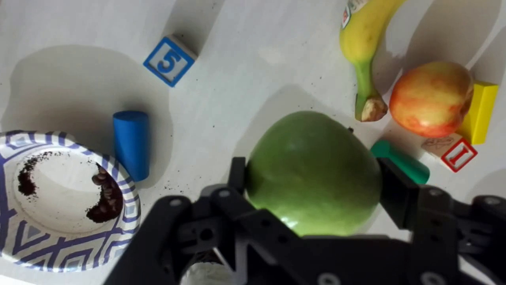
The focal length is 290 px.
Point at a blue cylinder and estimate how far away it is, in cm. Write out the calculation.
Location: (133, 147)
Endpoints: (130, 110), (133, 180)
Size in pixels = √((133 - 130)² + (180 - 110)²) = 70 px
Actual size ≈ 6.4 cm
Distance from the camera = focal length · actual size / size in pixels = 290 · 6.4 / 70 = 26.5 cm
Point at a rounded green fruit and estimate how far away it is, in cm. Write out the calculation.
Location: (312, 182)
Endpoints: (259, 140), (372, 213)
Size in pixels = √((372 - 259)² + (213 - 140)²) = 135 px
Actual size ≈ 6.8 cm
Distance from the camera = focal length · actual size / size in pixels = 290 · 6.8 / 135 = 14.6 cm
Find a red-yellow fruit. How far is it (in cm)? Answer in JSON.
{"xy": [433, 98], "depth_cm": 23.4}
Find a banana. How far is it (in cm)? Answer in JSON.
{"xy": [358, 44], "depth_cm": 23.9}
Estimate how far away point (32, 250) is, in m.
0.286
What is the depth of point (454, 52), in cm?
28.1
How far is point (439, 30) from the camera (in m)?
0.272
